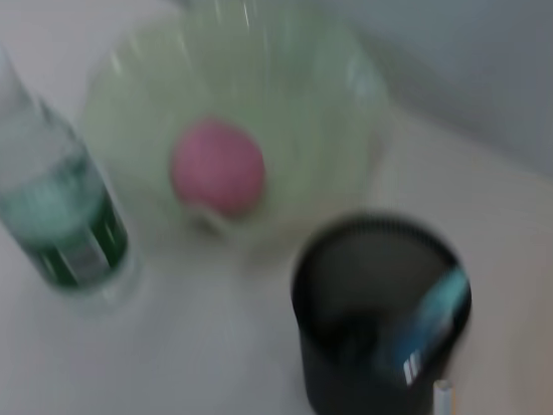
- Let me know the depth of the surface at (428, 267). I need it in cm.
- Close to 30.3 centimetres.
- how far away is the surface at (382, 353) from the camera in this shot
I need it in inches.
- That's 10.8 inches.
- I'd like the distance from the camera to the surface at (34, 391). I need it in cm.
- Approximately 38.0 centimetres.
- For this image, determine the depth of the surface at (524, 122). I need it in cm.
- Depth: 41.9 centimetres.
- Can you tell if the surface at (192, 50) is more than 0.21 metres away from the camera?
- yep
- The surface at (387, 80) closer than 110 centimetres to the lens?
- yep
